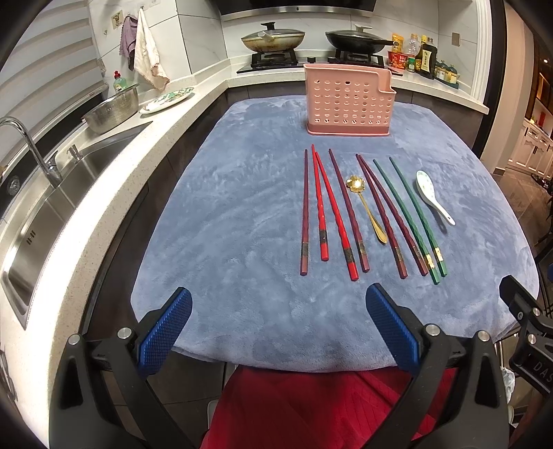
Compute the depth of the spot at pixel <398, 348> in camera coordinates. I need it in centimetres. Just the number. 6.7
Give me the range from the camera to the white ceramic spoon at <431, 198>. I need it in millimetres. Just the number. 262
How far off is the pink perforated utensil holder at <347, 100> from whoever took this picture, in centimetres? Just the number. 34.1
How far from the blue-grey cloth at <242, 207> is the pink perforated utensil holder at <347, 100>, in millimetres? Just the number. 284
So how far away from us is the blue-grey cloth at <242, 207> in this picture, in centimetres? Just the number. 30.0
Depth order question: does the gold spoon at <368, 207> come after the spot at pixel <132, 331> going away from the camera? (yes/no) yes
